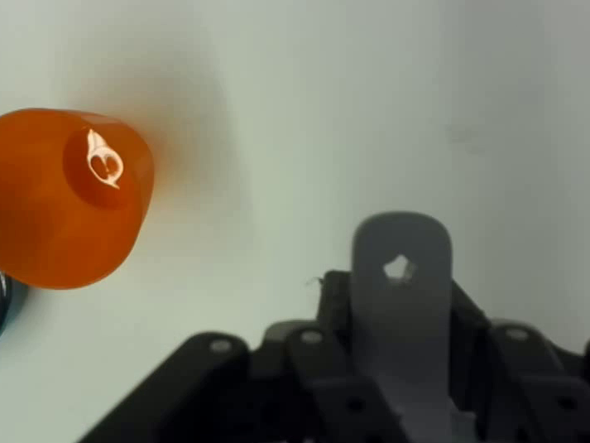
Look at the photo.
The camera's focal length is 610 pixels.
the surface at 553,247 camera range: 33.0 centimeters.
